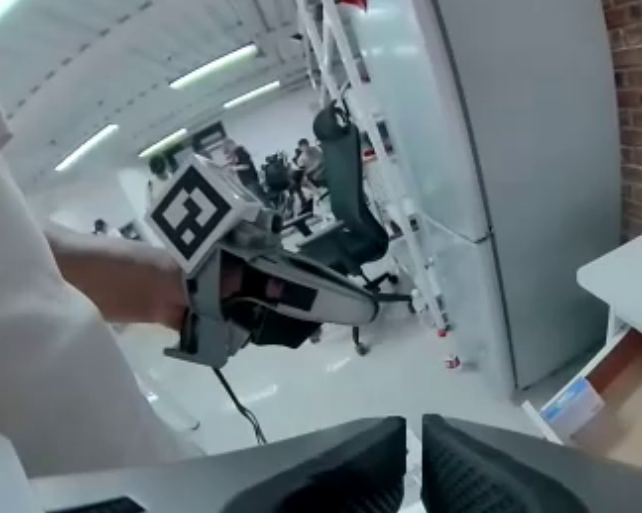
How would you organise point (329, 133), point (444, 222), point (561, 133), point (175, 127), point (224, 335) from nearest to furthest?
point (224, 335)
point (561, 133)
point (444, 222)
point (329, 133)
point (175, 127)

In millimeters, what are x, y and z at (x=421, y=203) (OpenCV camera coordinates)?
(353, -197, 1023)

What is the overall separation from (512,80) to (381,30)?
383mm

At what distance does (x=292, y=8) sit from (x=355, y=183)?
3656mm

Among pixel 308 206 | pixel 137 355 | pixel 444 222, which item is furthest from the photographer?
pixel 308 206

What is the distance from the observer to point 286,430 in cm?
141.6

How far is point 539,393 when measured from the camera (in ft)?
2.848

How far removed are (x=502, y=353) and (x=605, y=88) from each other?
2.935 ft

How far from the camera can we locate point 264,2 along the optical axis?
3.190m

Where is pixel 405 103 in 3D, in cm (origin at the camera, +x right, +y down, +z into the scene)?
(21.9, -43.9, 77.5)

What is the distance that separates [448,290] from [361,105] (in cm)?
82.2

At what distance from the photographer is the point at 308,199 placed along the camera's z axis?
4431 mm

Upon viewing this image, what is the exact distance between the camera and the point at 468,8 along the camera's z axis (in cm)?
48.2

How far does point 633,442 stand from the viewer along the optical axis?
261 mm

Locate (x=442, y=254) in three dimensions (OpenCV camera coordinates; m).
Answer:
(0.435, -0.009, 1.014)

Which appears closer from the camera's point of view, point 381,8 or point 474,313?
point 381,8

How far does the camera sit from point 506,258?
698mm

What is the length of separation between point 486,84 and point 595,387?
670mm

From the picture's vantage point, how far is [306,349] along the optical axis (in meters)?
1.917

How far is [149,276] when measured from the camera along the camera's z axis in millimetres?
267

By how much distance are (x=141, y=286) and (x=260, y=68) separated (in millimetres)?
5409

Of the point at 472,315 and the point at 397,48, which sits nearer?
the point at 397,48

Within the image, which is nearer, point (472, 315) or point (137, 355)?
point (472, 315)
